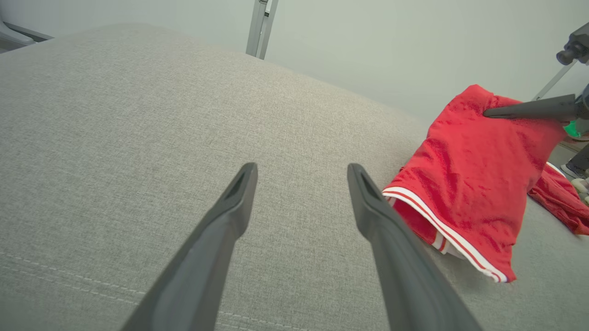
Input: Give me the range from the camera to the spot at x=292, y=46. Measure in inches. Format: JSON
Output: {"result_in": 28.0}
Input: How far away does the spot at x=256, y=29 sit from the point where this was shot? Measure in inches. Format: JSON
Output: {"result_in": 26.8}
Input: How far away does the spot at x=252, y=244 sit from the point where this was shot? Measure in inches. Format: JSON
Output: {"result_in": 7.2}
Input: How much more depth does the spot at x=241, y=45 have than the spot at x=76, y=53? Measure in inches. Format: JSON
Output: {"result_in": 16.8}
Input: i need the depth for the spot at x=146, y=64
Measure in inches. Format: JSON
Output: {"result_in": 11.7}
